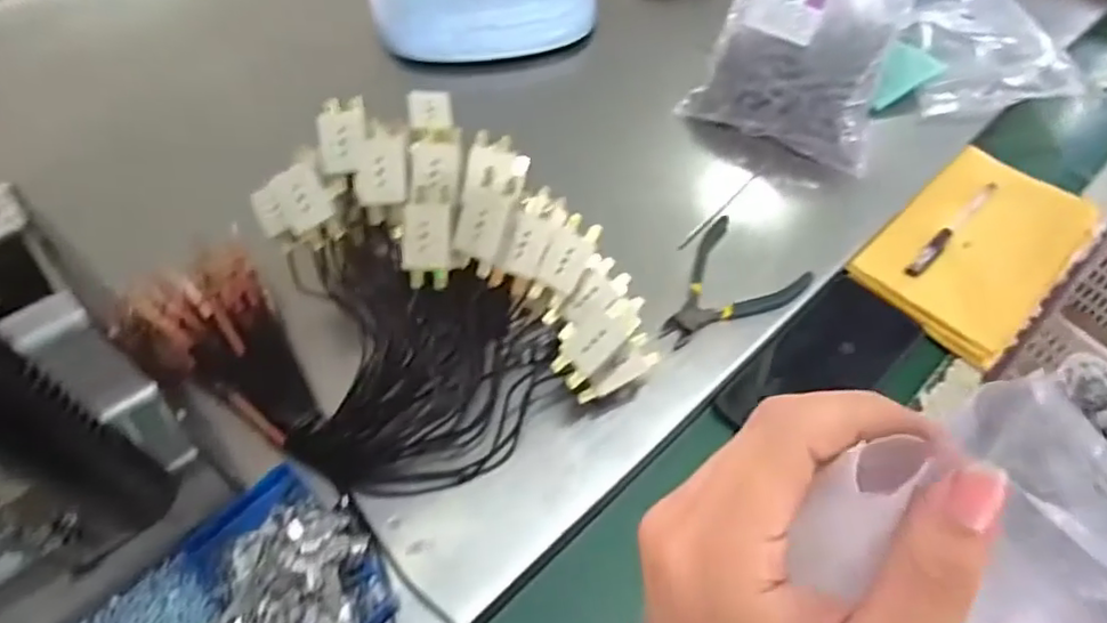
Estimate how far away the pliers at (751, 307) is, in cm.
52.8
